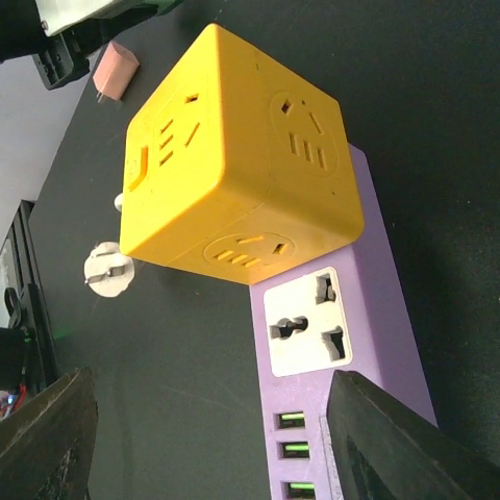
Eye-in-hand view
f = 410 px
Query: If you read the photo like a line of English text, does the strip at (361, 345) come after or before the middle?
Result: After
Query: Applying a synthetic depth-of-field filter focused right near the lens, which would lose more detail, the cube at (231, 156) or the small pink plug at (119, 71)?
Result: The small pink plug
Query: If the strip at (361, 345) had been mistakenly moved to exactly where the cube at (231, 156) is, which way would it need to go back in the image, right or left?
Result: Right
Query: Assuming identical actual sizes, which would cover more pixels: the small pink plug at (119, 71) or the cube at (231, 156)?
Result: The cube
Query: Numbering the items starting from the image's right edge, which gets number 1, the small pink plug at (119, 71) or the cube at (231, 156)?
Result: The cube
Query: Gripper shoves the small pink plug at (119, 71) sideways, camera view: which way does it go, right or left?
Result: Left
